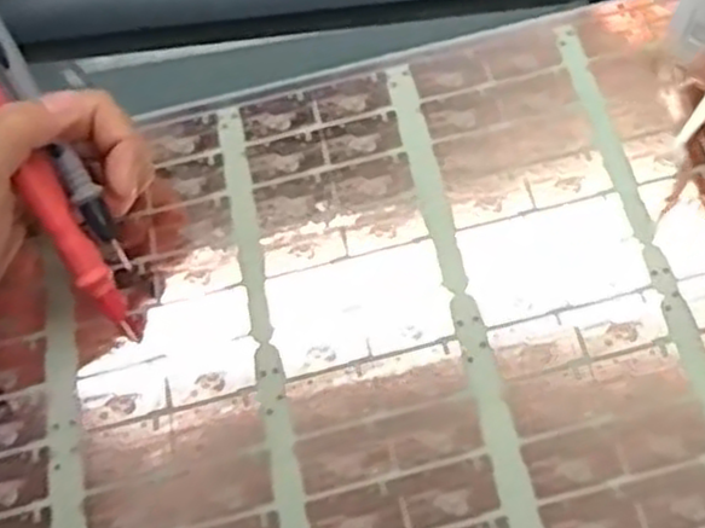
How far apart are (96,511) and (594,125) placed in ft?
0.88

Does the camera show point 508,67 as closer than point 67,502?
No

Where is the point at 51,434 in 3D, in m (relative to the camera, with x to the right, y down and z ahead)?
(-0.120, 0.068, 0.378)

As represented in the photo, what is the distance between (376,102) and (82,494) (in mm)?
212

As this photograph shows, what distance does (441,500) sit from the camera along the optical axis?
34.6 centimetres

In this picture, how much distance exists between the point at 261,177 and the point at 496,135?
0.11m

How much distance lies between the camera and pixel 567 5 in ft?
1.44

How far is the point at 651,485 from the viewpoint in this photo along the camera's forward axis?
1.100ft

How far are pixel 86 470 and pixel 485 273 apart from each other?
0.18 m

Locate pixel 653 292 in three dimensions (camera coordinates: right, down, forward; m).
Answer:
(0.128, 0.012, 0.366)

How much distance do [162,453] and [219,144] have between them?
0.14 m

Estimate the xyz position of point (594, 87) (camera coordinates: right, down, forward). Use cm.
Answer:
(11.6, -8.5, 41.1)

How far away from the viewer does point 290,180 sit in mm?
414

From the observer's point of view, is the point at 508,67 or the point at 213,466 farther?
the point at 508,67

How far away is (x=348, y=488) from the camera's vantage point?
1.154ft

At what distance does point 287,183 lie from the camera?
413 mm

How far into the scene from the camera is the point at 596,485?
0.34 m

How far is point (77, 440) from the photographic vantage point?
37.6cm

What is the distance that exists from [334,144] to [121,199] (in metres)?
0.10

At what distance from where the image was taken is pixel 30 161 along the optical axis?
0.36 m
